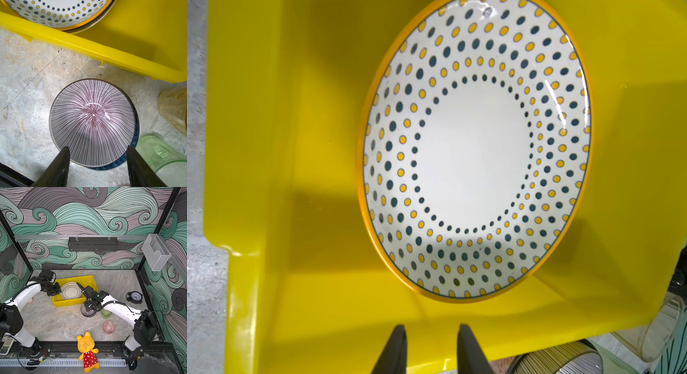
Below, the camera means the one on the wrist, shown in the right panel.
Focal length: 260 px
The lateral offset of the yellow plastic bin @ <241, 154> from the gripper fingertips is 0.066 m to the left.
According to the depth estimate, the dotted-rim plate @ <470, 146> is 0.207 m from the camera.
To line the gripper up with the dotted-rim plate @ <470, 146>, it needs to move 0.034 m to the right.
